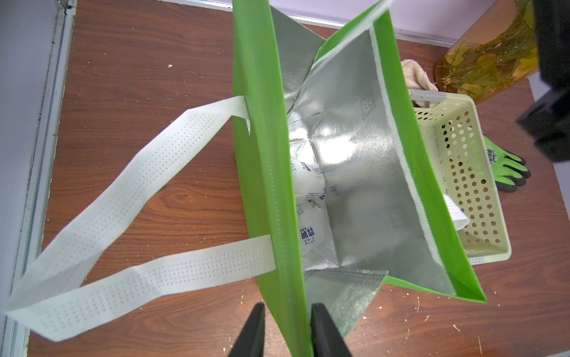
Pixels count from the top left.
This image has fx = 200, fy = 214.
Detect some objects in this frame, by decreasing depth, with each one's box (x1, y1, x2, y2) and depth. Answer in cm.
beige cloth: [401, 59, 438, 107], 47.8 cm
green black glove: [484, 137, 531, 192], 46.6 cm
cream plastic basket: [410, 90, 512, 265], 43.9 cm
amber transparent container: [434, 0, 538, 103], 39.9 cm

